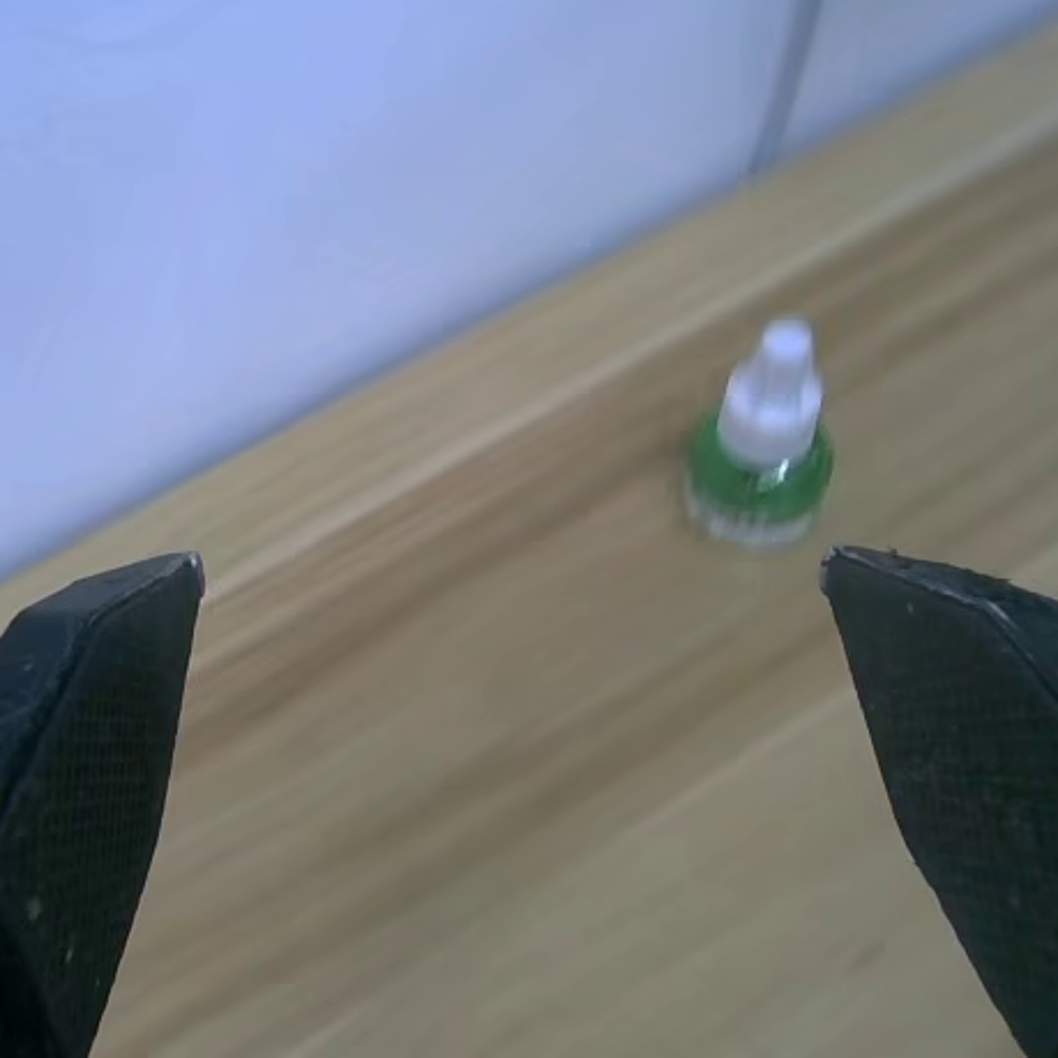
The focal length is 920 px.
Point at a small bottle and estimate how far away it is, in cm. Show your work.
Location: (757, 480)
Edge pixels: (694, 432), (824, 432)
Span in pixels = 824 − 694 = 130 px
Physical span ≈ 3.9 cm
Distance from the camera = focal length × physical span ÷ span in pixels = 920 × 3.9 ÷ 130 = 27.6 cm
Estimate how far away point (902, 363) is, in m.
0.308
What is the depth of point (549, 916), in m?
0.245
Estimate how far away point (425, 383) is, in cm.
35.2
